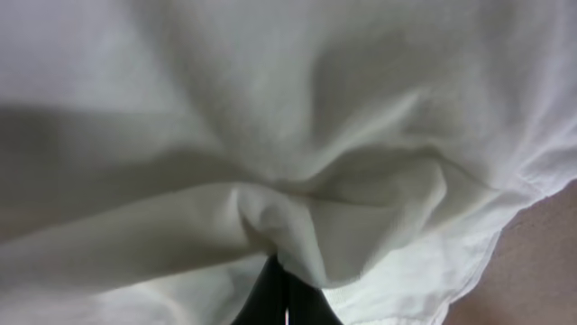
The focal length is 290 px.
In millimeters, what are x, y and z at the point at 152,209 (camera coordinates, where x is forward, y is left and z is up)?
(88, 41, -14)

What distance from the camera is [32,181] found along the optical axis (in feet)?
0.251

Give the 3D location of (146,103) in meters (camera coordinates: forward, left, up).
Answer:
(0.075, 0.037, 0.015)

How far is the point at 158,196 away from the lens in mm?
87

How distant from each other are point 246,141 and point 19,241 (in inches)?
2.72

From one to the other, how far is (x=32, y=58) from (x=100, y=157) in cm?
2.7

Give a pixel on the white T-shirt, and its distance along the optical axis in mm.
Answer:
[297, 135], 89 mm

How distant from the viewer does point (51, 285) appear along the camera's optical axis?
3.36 inches

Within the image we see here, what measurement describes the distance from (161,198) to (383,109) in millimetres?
72

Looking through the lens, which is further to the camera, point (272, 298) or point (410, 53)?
point (410, 53)

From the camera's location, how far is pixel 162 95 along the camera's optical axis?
0.074 metres

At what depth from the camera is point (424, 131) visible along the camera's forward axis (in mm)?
100

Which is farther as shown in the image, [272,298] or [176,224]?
[176,224]

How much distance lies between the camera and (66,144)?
75 mm

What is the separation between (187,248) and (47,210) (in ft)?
0.130

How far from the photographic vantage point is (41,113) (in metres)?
0.069

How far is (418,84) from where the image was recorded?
91 millimetres
